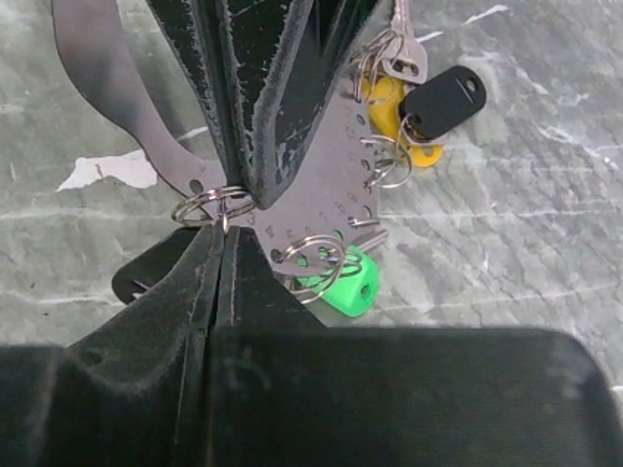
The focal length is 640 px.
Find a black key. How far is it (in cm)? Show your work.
Location: (444, 102)
Opposite edges: (430, 80), (455, 125)
Apparent size = √((455 − 430)² + (125 − 80)²) = 51 px
Actual size ≈ 2.1 cm
Distance from the camera = focal length × actual size / apparent size = 640 × 2.1 / 51 = 26.4 cm
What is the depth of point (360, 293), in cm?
23.7
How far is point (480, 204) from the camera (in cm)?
26.5
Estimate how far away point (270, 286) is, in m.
0.103
